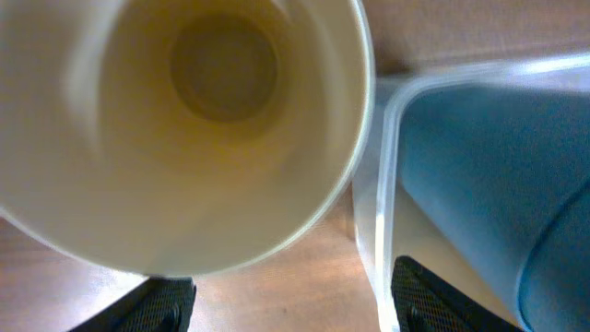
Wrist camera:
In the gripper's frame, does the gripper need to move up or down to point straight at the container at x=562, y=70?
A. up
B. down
A. up
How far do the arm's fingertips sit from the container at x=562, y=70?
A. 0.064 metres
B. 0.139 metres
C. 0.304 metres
C. 0.304 metres
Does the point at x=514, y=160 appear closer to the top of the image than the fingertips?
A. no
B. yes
B. yes
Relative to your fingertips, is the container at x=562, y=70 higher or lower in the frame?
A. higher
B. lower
A. higher
